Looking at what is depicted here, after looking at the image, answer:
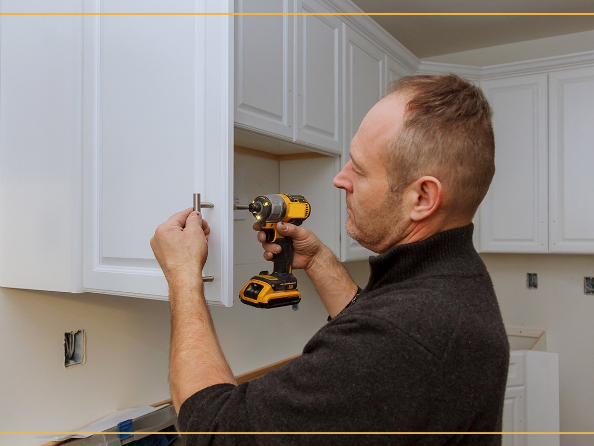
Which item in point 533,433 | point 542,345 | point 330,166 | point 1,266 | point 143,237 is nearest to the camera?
point 143,237

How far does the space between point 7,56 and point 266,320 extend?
146 centimetres

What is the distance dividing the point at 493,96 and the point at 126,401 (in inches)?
100

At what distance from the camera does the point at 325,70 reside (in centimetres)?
197

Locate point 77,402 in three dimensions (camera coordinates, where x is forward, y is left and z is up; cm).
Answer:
(159, 69, -57)

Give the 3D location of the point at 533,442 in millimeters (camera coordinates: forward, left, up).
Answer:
(2595, -1234, -1143)

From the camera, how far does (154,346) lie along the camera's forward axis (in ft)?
5.98

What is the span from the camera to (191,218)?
1.06 m

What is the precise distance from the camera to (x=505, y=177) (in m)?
2.94

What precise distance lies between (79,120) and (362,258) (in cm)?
140

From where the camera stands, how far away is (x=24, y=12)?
4.72 ft

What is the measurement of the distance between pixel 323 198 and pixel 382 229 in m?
1.23

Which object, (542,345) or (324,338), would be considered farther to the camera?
(542,345)

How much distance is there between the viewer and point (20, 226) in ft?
4.71

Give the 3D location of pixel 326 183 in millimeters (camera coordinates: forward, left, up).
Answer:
(2145, -127, 169)

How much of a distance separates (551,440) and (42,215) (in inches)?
101

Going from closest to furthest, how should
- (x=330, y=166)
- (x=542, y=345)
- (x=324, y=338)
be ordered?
(x=324, y=338) < (x=330, y=166) < (x=542, y=345)

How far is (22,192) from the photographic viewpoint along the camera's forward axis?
4.69 ft

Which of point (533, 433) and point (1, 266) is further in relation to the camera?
point (533, 433)

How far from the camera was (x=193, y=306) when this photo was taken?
958 mm

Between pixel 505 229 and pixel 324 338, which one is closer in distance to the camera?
pixel 324 338

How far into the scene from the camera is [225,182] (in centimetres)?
107

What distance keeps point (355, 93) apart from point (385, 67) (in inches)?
15.8
